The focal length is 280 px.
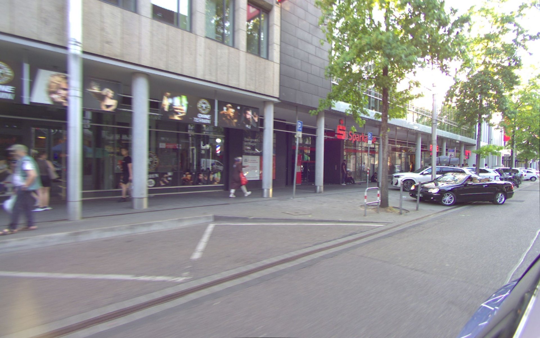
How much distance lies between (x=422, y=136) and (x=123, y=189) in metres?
25.4

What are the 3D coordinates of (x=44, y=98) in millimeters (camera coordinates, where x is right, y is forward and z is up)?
(-5361, 6732, 1552)

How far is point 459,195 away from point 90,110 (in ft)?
44.7

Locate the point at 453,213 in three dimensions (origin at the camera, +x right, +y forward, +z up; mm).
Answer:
(6315, 9424, -1539)

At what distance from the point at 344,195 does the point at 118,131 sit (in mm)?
10615

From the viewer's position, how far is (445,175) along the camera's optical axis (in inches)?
518

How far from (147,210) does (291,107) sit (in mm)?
8041

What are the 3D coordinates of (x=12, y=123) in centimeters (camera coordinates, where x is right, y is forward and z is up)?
(-999, 1098, 161)

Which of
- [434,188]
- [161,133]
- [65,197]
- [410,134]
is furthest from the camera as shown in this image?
[410,134]

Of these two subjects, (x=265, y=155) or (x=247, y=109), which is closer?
(x=247, y=109)

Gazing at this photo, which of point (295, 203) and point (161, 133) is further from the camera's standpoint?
point (161, 133)

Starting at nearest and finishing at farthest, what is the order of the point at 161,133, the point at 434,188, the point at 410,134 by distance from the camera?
the point at 434,188 → the point at 161,133 → the point at 410,134

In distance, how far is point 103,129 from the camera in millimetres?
11860

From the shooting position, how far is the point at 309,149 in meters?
22.5

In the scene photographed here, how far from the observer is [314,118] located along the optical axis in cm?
1633

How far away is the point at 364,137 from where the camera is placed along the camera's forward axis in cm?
1662

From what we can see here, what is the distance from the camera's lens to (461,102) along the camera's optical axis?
64.8ft

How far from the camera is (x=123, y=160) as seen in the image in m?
9.50

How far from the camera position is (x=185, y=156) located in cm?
1659

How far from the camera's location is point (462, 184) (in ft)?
38.6

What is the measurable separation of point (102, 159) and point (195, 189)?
409cm

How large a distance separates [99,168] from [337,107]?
11.5m
